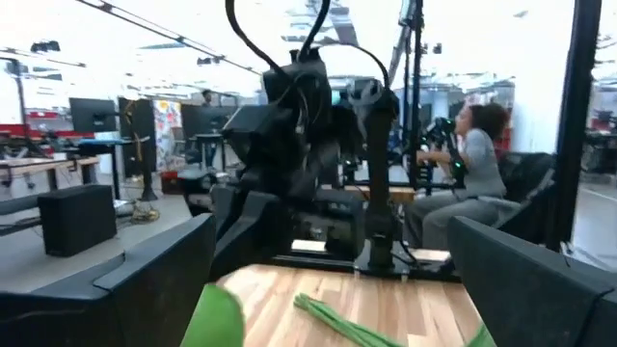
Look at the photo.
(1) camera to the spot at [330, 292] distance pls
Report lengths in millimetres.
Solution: Roughly 652mm
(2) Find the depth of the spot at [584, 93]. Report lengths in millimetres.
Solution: Roughly 572mm
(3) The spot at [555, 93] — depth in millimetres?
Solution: Roughly 3915mm
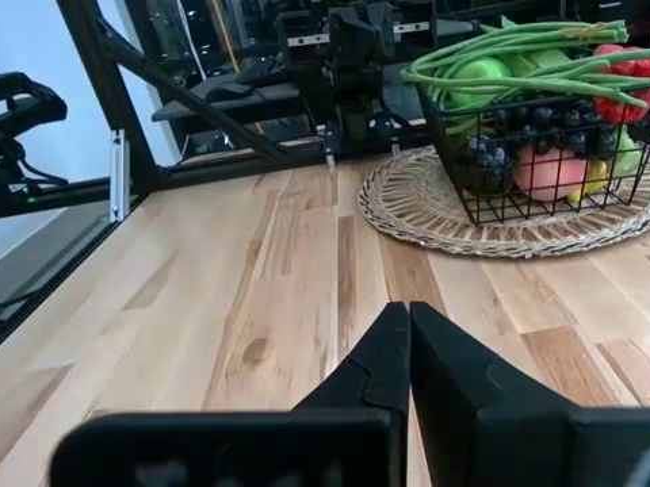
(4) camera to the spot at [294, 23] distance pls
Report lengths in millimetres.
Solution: Roughly 514mm
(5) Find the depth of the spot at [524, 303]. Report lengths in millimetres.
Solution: Roughly 328mm
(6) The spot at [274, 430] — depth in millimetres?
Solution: Roughly 36mm
